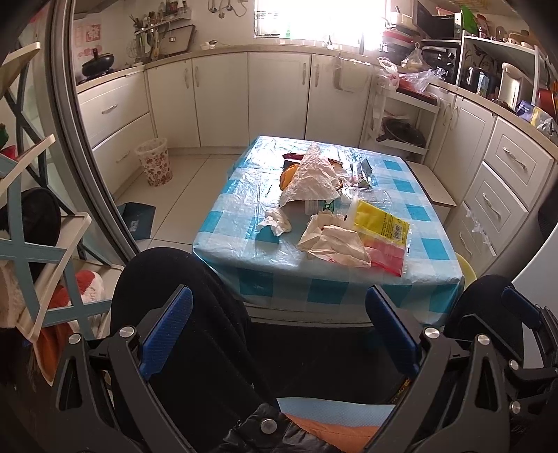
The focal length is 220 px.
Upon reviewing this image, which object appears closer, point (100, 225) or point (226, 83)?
point (100, 225)

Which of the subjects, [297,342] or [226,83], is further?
[226,83]

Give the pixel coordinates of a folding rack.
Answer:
[15,217]

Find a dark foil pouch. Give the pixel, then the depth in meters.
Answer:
[362,170], 0.436 meters

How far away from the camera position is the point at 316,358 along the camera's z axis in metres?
0.573

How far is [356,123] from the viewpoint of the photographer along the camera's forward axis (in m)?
1.186

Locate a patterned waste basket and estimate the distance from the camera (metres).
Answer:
[153, 162], 1.080 metres

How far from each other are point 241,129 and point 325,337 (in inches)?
50.58

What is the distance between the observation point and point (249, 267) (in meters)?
0.311

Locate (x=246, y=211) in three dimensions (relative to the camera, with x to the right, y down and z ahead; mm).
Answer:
(-58, -28, 394)

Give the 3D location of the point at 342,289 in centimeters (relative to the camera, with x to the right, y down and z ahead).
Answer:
(9.8, 9.5, 30.7)

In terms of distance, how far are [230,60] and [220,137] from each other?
554 millimetres

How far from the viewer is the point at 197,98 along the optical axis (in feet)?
3.801

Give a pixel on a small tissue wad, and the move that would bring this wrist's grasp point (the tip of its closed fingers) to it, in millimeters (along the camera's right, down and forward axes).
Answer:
[277, 221], offset (-1, -43, 235)

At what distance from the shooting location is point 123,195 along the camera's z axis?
1.118m

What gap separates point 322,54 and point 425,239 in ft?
3.762

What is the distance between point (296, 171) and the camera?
0.400 metres

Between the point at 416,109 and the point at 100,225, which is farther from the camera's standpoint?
the point at 416,109

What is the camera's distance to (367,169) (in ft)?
1.511

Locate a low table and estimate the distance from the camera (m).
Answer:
(237, 205), 0.406 m

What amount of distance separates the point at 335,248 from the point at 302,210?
0.423 feet

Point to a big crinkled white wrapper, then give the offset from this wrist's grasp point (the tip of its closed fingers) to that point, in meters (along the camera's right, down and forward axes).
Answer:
(310, 178), offset (0.057, -0.119, 0.236)

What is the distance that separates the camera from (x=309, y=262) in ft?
1.035
